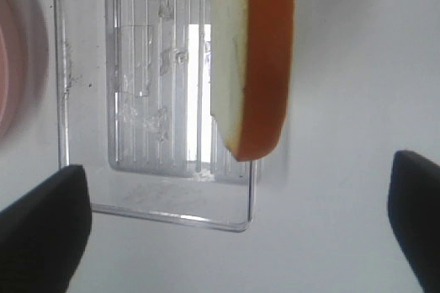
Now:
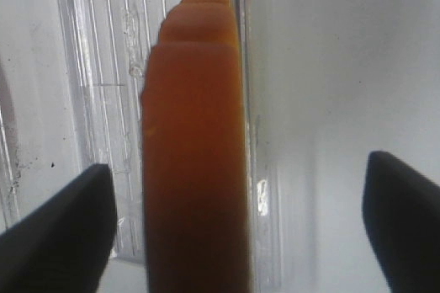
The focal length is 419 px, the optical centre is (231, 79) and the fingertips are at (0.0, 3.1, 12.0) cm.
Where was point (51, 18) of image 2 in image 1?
out of view
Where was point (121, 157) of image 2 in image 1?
[142, 84]
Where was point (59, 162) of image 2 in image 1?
[94, 84]
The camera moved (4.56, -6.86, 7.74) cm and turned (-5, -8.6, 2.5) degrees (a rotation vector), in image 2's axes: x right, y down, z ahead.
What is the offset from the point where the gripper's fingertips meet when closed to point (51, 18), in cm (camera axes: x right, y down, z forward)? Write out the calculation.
Same point in image 1: out of view, so can't triangulate
Estimated depth ≈ 24.1 cm
Right of the camera ≈ -10.2 cm
Down from the camera ≈ -3.5 cm
From the fingertips = (right, down, depth) - fingertips = (-10.2, -3.5, 24.1) - (0.0, 3.1, 12.0) = (-10.2, -6.6, 12.1) cm
Between the fingers? no
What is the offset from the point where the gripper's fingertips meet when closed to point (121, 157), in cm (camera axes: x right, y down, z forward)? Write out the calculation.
Same point in image 1: (142, 84)
Lens distortion: small
With the camera's turn undone = (142, 84) rotated by (5, 8.6, -2.5) degrees = (206, 50)
Shift in y = 50 - 157 = -107 px
Pixels from centre = 50 - 79 = -29 px
Depth = (focal length * move down - pixels from centre * move ahead) / shift = (419 * (-6.86) - (-29) * 7.74) / (-107) = (-2874.34 - (-224.46)) / (-107) = -2649.88 / (-107) = 24.8 cm
Right of the camera = (x - centre x) * depth / focal length = (121 - 231) * 24.8 / 419 = -6.5 cm
Down from the camera = (y - centre y) * depth / focal length = (157 - 79) * 24.8 / 419 = 4.6 cm
From the fingertips = (right, down, depth) - fingertips = (-6.5, 4.6, 24.8) - (0.0, 3.1, 12.0) = (-6.5, 1.5, 12.8) cm
Between the fingers? no
